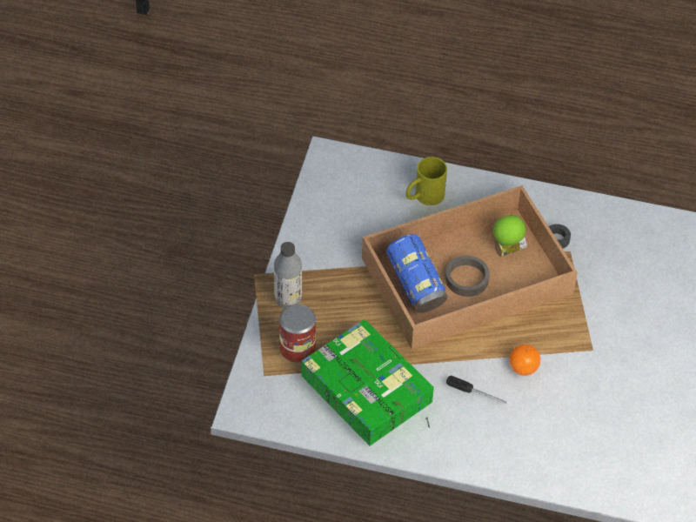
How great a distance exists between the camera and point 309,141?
521.6 centimetres

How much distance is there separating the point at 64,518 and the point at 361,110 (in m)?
1.534

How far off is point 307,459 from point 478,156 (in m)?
1.114

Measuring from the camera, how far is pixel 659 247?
4.004m

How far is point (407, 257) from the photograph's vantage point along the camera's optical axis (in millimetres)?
3825

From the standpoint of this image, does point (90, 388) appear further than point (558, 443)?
Yes

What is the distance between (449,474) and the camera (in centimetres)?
363.9

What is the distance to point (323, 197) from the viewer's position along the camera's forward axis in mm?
4073

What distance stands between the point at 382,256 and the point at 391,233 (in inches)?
2.56

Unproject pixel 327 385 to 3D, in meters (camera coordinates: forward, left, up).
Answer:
(3.693, 0.041, -0.251)

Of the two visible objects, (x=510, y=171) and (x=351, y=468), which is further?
(x=510, y=171)

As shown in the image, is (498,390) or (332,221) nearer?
(498,390)

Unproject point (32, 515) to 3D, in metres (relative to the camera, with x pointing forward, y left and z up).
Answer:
(4.455, 0.765, -0.617)

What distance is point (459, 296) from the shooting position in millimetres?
3906

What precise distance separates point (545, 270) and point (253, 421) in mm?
731

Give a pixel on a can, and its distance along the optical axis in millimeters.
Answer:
(297, 332), 3711 millimeters

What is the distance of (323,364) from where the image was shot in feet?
12.218

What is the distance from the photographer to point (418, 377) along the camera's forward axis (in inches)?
146.07
